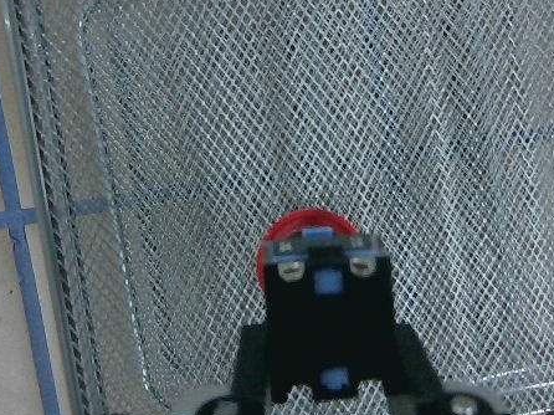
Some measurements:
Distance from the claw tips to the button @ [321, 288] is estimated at four centimetres.
